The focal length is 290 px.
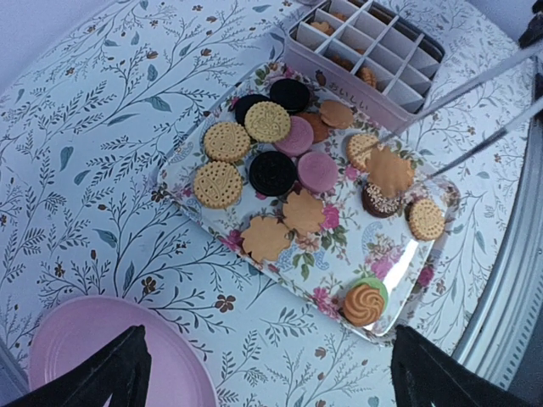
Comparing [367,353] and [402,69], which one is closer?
[367,353]

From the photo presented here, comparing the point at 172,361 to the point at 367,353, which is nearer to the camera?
the point at 172,361

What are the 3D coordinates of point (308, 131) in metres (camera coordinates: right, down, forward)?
(0.042, -0.073, 0.300)

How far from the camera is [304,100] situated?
0.315 m

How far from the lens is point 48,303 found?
0.760ft

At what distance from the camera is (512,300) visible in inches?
11.18

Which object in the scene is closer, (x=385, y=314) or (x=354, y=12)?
(x=385, y=314)

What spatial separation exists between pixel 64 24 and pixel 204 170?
1.246 feet

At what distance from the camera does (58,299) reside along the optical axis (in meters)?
0.235

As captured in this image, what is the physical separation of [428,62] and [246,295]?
0.373 m

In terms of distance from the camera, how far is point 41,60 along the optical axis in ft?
1.046

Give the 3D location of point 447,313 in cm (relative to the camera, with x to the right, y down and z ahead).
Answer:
(20.5, 13.1, 27.2)

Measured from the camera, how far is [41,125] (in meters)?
0.288

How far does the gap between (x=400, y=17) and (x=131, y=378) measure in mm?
483

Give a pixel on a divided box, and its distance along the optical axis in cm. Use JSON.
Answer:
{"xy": [366, 52], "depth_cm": 30.5}

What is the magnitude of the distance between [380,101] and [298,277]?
0.671ft

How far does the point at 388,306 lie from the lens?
0.878 feet

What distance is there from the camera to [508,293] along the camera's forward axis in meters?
0.287
